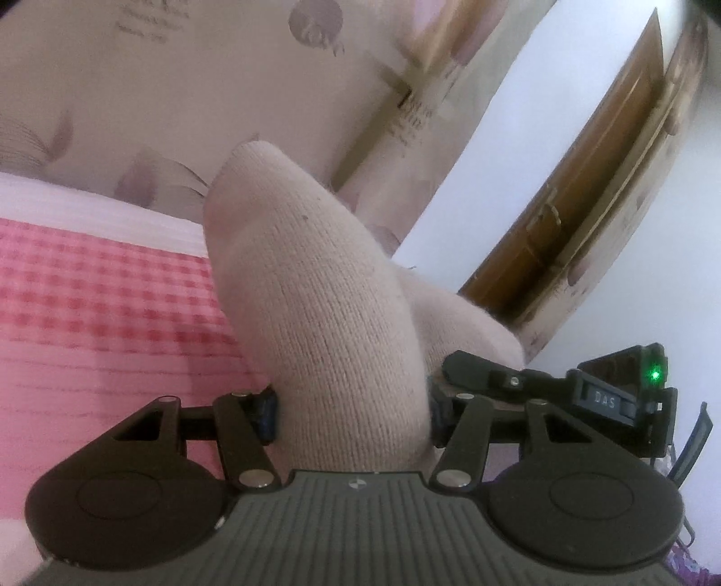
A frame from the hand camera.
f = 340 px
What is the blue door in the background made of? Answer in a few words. The door is brown, apparently wood.
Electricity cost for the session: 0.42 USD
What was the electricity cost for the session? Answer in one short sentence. The electricity cost for the session was 0.42 USD.
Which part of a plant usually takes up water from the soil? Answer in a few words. The roots
Distance between the brown wooden door located at column 585, row 189 and the pink checked bed cover located at column 90, row 293 please
Report lengths in inches. 49.8 inches
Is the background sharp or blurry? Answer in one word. Blurry
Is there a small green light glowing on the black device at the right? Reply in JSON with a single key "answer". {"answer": "yes"}
Depth of the brown wooden door located at column 585, row 189 from the viewer (inches)? 35.7 inches
Where along the depth axis is the pale pink-beige knit garment located at column 315, row 293, counting from the camera (inches)? 4.4 inches
depth from camera for the spot located at column 157, row 90
Report lengths in inches. 11.1 inches
